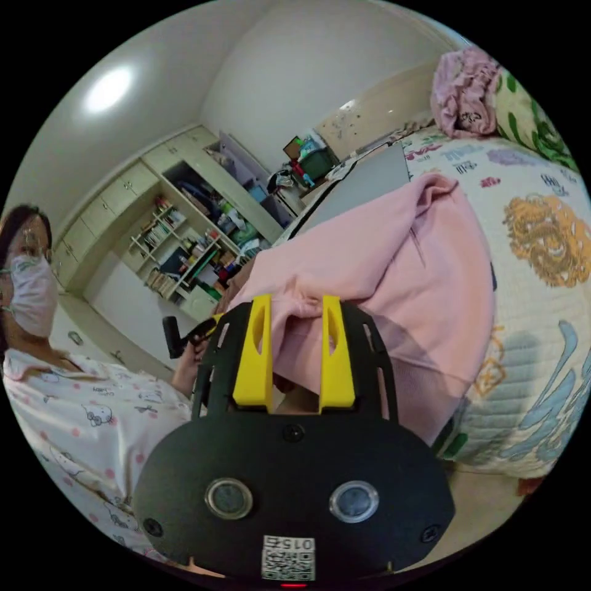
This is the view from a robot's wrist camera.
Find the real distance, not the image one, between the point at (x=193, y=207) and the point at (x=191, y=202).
Going straight from the point at (x=193, y=207) to the point at (x=191, y=202) covers 0.11 meters.
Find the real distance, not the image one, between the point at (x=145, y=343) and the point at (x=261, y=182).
Going straight from the point at (x=145, y=343) to the point at (x=261, y=182) covers 3.71 meters.
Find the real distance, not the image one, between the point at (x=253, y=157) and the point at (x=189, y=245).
Going straight from the point at (x=253, y=157) to the point at (x=189, y=245) covers 2.00 meters.
